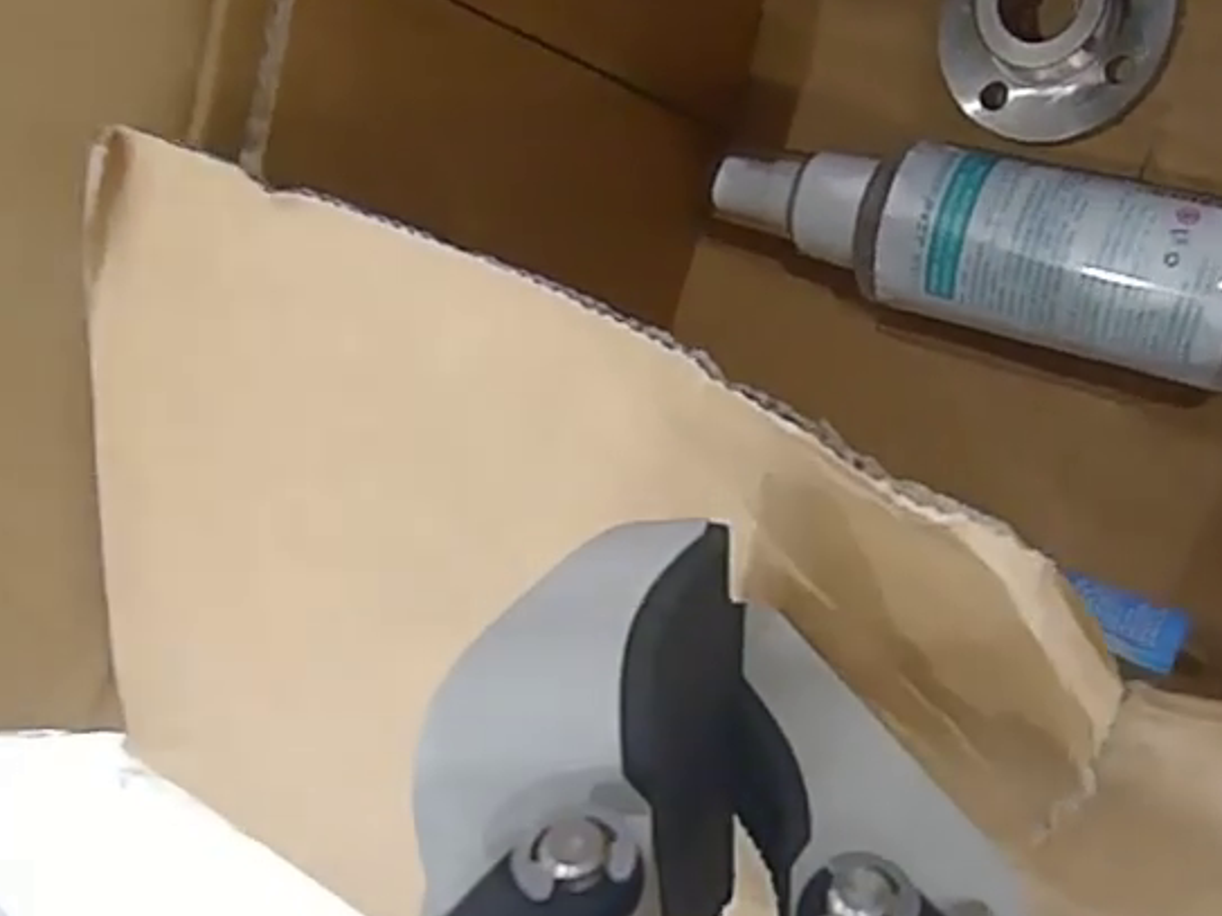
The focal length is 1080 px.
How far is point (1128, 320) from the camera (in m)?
0.24
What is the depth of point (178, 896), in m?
0.47
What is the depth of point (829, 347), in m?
0.29
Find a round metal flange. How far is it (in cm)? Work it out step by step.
Position in the image: (1052, 25)
Edge pixels: (940, 15), (1172, 43)
Span in the image = √((1172 - 940)² + (43 - 15)²) = 234 px
True span ≈ 5.5 cm
Distance = focal length · true span / span in the image = 1080 · 5.5 / 234 = 25.4 cm
